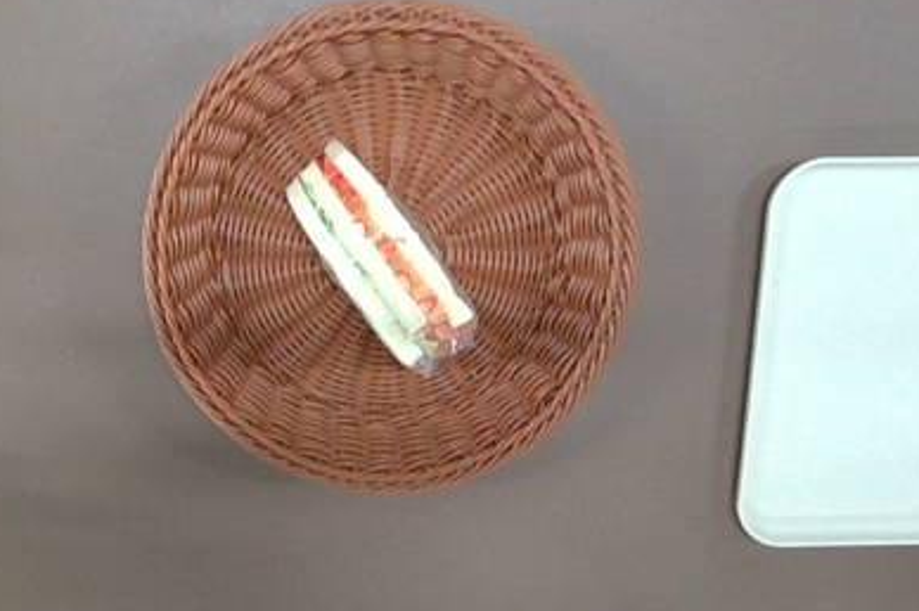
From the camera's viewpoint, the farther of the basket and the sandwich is the basket.
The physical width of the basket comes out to 29.2 centimetres.
